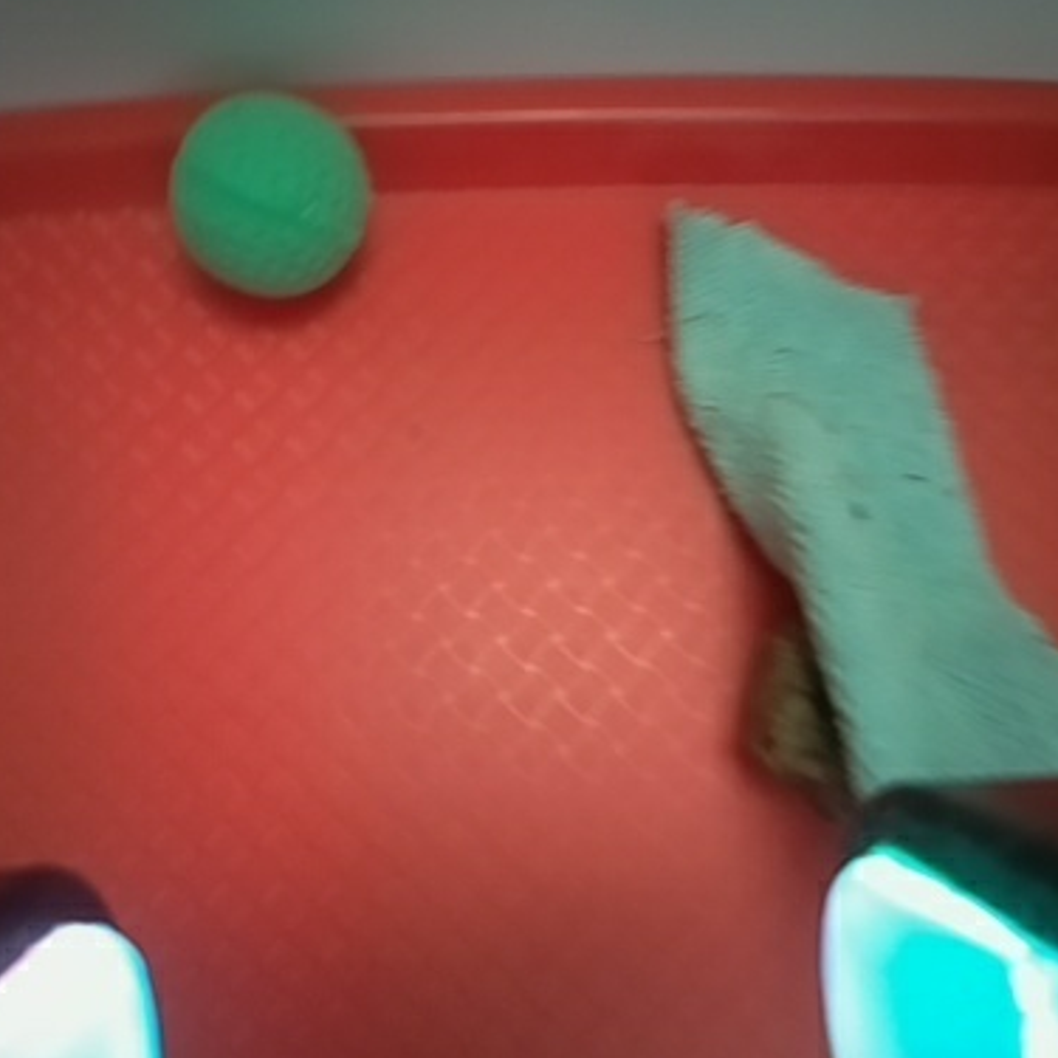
**gripper aperture needed for the green ball at pixel (x=269, y=176)?
1: 4.0 cm 2: 2.5 cm 3: 10.5 cm 4: 6.5 cm**
1

